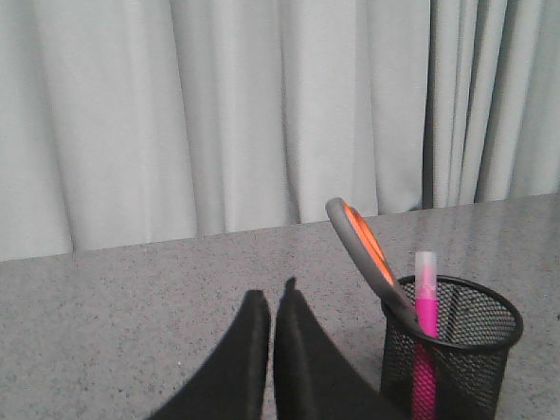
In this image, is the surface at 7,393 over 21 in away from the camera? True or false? False
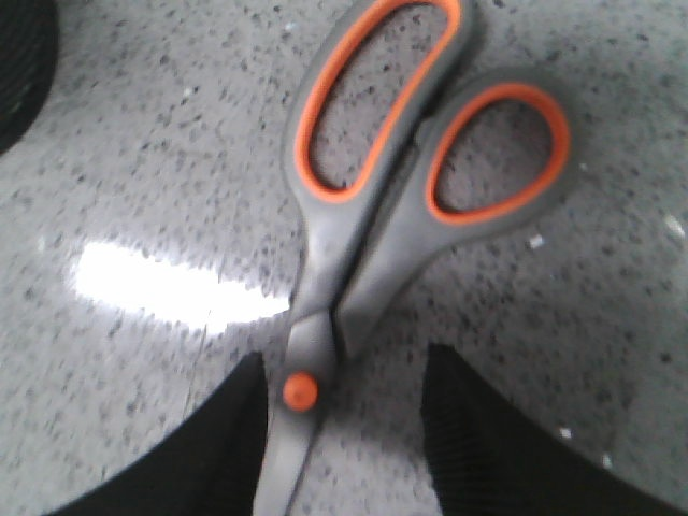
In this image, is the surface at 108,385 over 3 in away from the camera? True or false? True
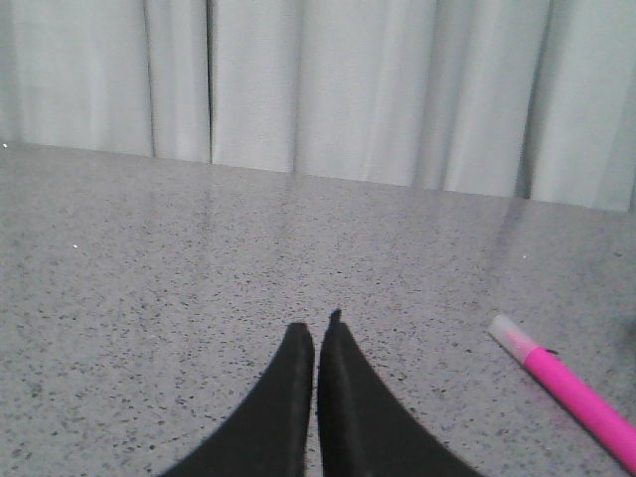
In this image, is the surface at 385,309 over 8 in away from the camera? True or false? True
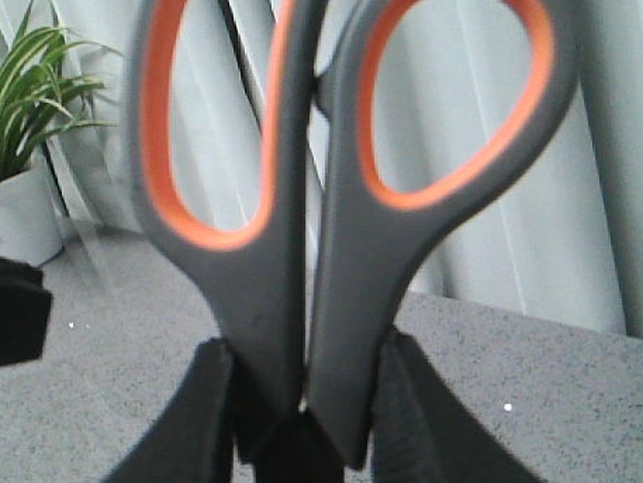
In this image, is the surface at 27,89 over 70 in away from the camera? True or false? False
